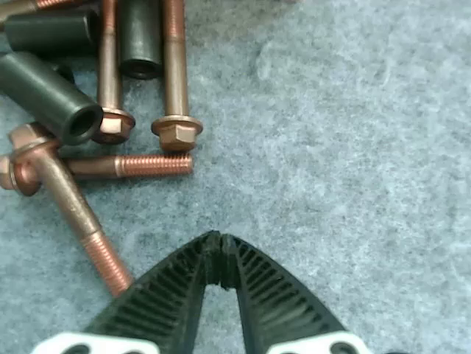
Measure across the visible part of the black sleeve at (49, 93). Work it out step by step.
Actual size ~ 1.7 cm
Edges: (32, 115), (63, 77)
Size in pixels = sqrt((63 - 32)**2 + (115 - 77)**2) = 49 px
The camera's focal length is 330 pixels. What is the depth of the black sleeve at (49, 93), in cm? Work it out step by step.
Depth = focal length * actual size / size in pixels = 330 * 1.7 / 49 = 11.4 cm
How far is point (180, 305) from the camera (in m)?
0.088
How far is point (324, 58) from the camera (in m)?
0.148
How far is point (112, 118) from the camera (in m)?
0.132
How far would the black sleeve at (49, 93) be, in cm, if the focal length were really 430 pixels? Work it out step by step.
Depth = focal length * actual size / size in pixels = 430 * 1.7 / 49 = 14.9 cm
